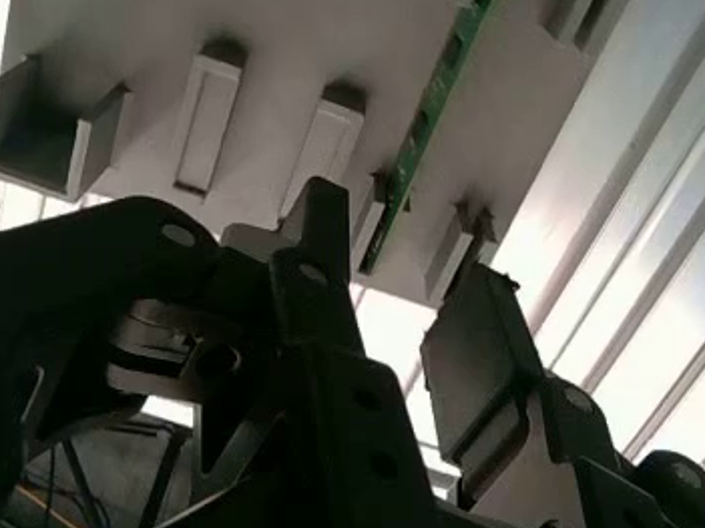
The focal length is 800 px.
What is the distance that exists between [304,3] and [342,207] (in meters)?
0.166

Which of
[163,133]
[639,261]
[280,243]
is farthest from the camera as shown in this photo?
[639,261]

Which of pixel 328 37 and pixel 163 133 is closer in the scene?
pixel 328 37

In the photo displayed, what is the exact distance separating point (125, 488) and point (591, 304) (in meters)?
1.325

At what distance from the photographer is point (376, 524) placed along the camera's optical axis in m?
0.074

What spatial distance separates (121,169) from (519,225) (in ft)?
0.538

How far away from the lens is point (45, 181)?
28.5cm

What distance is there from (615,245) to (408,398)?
119 mm

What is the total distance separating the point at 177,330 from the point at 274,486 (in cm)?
3.7

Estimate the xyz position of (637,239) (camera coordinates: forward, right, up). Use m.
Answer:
(0.335, 0.119, 0.010)

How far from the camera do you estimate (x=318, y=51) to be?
0.295 meters

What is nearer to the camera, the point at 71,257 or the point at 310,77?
the point at 71,257

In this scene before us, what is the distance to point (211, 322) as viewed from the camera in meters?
0.117

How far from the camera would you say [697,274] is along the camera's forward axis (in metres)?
0.341

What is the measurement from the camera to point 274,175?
1.044ft

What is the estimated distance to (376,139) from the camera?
31.0 centimetres

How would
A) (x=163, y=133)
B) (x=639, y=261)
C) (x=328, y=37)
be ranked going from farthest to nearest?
(x=639, y=261)
(x=163, y=133)
(x=328, y=37)

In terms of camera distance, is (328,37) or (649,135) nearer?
(328,37)

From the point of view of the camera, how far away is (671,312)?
1.152 ft

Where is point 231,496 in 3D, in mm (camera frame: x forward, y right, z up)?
(80, -12, -24)

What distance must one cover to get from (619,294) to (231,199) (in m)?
0.172

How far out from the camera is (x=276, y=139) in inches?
12.27

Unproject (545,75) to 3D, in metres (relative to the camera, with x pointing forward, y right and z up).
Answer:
(0.297, 0.071, 0.069)
